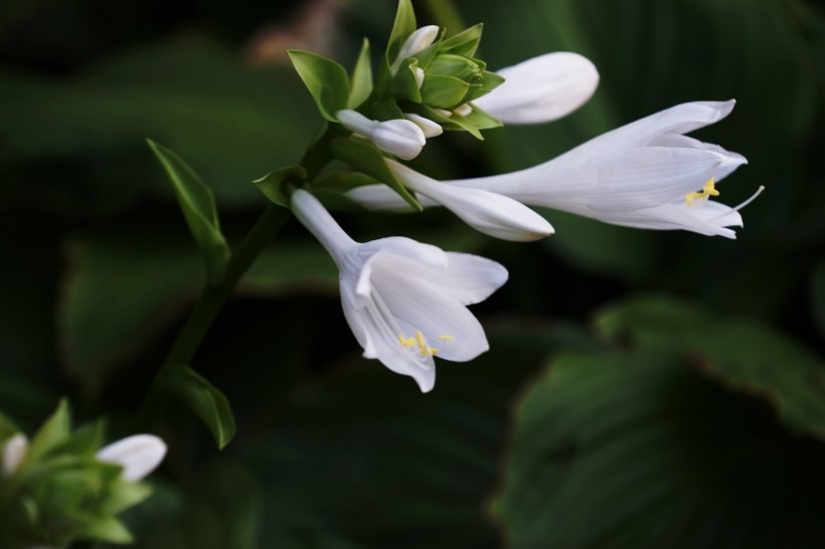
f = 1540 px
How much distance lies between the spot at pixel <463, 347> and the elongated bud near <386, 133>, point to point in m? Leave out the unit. 0.066
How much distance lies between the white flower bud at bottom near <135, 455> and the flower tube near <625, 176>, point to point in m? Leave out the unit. 0.179
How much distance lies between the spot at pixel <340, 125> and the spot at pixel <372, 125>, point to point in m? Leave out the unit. 0.014
